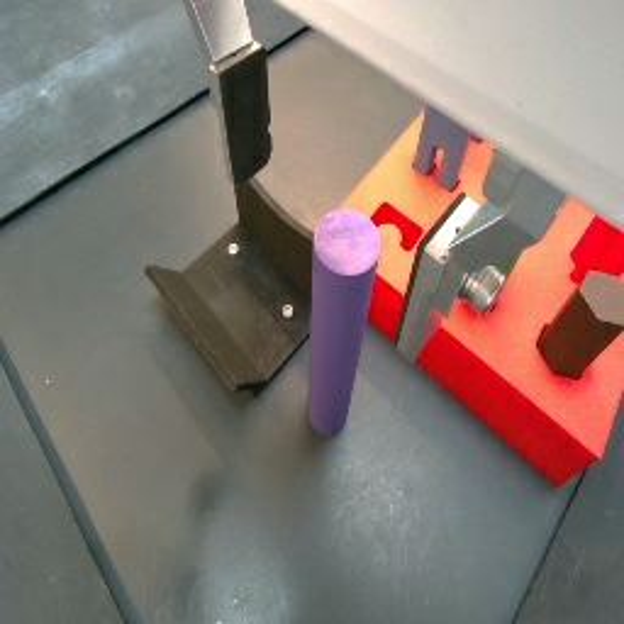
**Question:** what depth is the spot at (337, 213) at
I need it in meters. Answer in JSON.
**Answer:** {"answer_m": 0.187}

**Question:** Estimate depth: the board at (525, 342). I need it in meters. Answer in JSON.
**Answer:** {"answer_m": 0.274}

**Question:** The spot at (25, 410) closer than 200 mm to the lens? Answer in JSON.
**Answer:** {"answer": false}

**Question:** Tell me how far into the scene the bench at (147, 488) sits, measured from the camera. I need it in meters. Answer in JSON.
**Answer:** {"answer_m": 0.277}

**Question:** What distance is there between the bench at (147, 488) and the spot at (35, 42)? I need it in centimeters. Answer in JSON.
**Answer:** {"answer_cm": 37.3}

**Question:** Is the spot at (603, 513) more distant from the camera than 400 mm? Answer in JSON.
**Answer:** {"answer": false}

